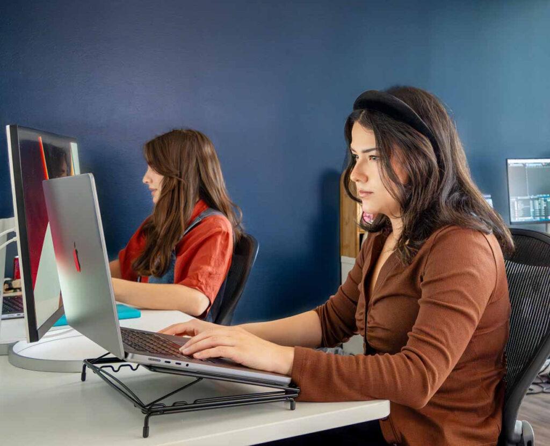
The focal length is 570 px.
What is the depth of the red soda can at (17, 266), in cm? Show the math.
Edge pixels: (17, 256), (16, 279)
Actual size ≈ 8.9 cm
Size in pixels = sqrt((17 - 16)^2 + (279 - 256)^2) = 23 px
Depth = focal length * actual size / size in pixels = 570 * 8.9 / 23 = 220.6 cm
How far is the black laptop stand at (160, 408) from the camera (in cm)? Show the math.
Edge pixels: (82, 368), (295, 408)
Actual size ≈ 31.7 cm
Size in pixels = sqrt((295 - 82)^2 + (408 - 368)^2) = 217 px
Depth = focal length * actual size / size in pixels = 570 * 31.7 / 217 = 83.3 cm
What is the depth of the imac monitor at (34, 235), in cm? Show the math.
Edge pixels: (16, 124), (37, 340)
Actual size ≈ 36.8 cm
Size in pixels = sqrt((37 - 16)^2 + (340 - 124)^2) = 217 px
Depth = focal length * actual size / size in pixels = 570 * 36.8 / 217 = 96.7 cm
